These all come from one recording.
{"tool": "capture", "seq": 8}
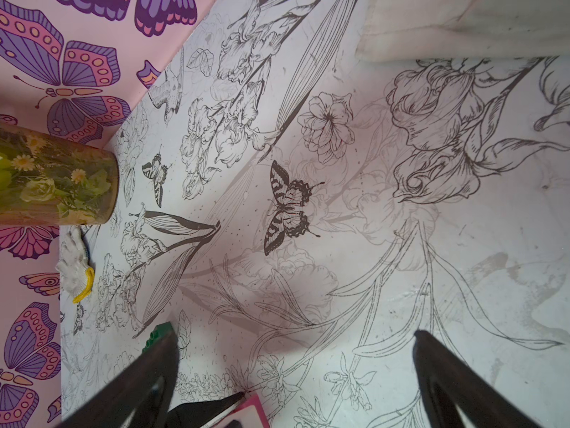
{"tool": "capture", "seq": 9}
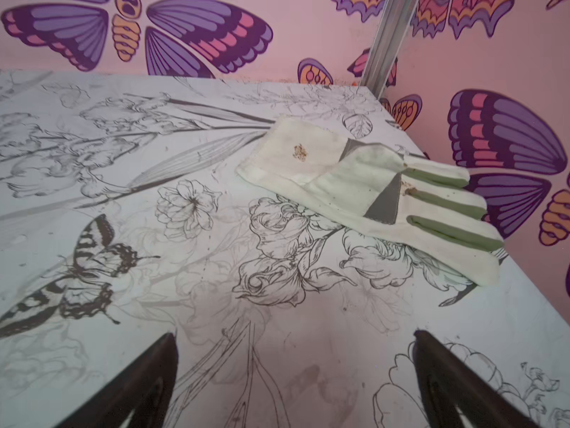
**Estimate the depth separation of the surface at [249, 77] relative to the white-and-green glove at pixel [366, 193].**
20.0 cm.

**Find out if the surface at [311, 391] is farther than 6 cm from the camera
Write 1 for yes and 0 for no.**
1

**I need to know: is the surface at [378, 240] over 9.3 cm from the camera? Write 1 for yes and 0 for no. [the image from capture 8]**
1

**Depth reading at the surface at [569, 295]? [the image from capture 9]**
About 21.9 cm.

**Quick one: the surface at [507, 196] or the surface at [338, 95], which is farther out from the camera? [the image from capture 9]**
I'd go with the surface at [338, 95].

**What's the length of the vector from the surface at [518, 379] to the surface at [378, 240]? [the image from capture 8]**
Approximately 10.7 cm.

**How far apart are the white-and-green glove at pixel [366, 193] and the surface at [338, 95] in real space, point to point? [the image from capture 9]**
About 24.1 cm.

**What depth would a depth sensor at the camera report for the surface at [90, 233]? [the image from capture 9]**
It's roughly 19.0 cm from the lens.

